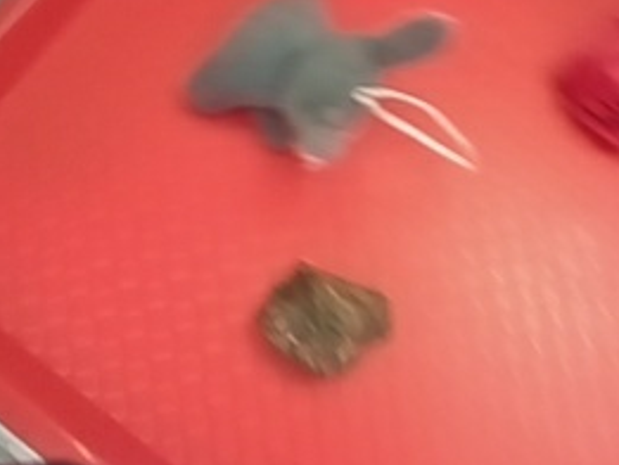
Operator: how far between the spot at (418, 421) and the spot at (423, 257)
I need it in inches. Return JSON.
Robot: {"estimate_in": 2.1}
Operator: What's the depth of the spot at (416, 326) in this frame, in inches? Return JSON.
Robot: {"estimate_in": 10.0}
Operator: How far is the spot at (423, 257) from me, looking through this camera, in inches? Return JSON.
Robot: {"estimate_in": 10.2}
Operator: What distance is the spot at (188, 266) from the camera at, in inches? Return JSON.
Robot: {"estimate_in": 10.5}
